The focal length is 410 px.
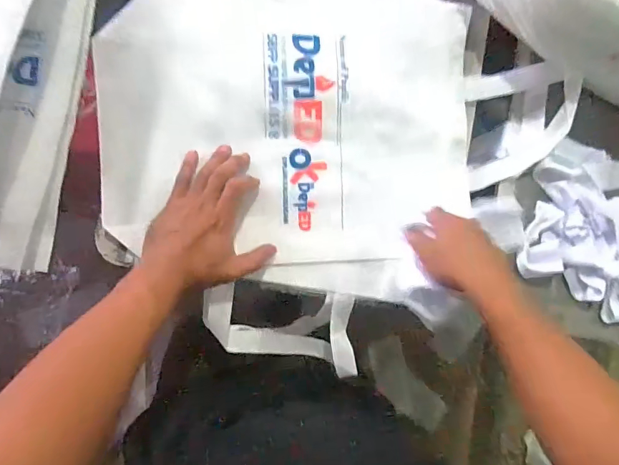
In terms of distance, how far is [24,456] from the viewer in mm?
246

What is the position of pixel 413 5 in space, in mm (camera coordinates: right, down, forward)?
(120, -262, 476)

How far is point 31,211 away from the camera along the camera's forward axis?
1.367 ft

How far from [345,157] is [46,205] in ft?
1.06

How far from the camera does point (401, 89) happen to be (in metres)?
0.48

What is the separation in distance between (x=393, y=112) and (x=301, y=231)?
177 millimetres

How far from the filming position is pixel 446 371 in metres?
0.45

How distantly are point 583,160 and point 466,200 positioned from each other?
17.1cm

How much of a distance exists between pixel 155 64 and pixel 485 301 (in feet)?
1.32

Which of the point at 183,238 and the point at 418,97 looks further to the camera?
the point at 418,97

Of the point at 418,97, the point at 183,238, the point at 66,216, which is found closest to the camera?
the point at 183,238

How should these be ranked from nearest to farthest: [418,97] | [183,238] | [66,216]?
[183,238] → [66,216] → [418,97]

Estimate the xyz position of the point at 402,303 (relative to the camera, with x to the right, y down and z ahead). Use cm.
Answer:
(10.5, 8.0, 47.1)

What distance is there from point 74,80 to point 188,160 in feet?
0.48

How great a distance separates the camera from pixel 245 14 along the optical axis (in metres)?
0.45

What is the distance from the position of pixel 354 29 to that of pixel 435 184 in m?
0.20

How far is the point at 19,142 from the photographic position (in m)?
0.41

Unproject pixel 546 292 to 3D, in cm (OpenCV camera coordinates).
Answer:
(29.7, 7.5, 52.3)

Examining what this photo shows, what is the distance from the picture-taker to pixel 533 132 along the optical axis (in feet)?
1.68

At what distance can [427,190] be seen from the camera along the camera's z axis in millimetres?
485

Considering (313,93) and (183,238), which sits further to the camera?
(313,93)

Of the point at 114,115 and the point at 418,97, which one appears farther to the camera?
the point at 418,97

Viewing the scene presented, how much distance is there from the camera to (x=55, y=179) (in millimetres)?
432
